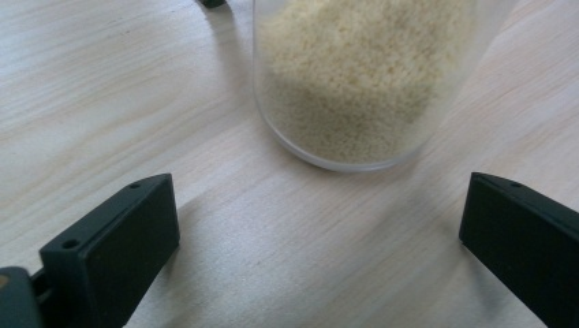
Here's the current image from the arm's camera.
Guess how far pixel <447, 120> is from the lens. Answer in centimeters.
13.5
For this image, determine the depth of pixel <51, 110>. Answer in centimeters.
12.7
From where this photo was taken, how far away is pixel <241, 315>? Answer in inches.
3.9
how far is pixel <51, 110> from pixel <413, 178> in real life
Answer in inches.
6.2
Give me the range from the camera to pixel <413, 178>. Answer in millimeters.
124
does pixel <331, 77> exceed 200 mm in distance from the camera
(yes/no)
No.
